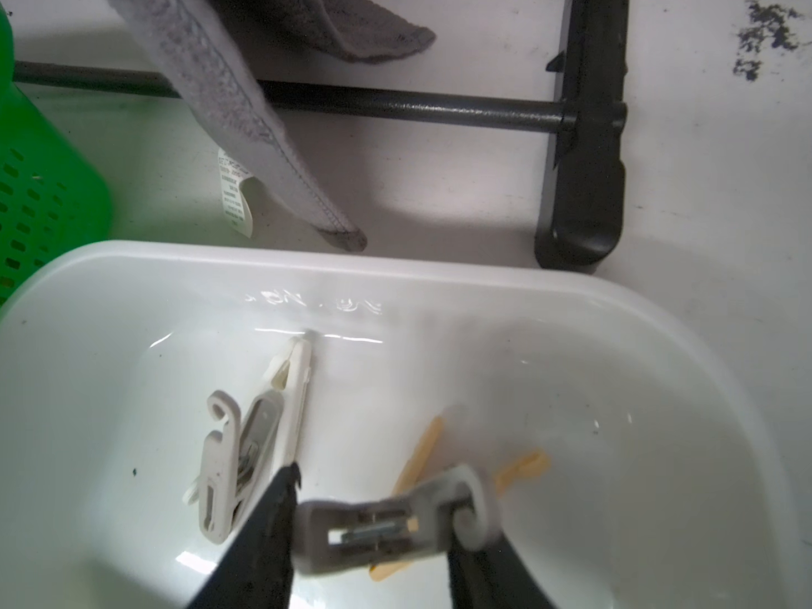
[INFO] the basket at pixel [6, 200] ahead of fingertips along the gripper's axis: 8 cm
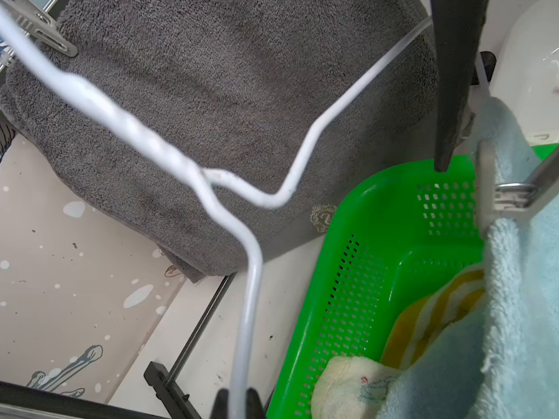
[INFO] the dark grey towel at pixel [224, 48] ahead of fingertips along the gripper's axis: 28 cm
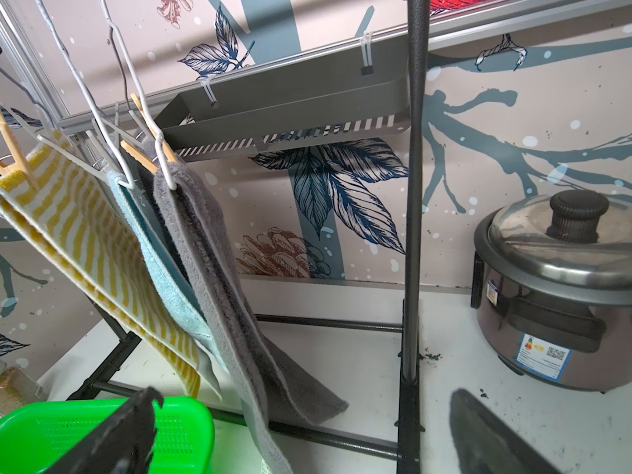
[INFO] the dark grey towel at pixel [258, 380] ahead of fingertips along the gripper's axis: 12 cm
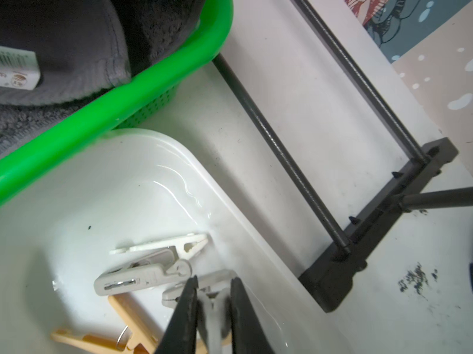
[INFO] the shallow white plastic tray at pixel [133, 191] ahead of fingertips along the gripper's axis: 9 cm
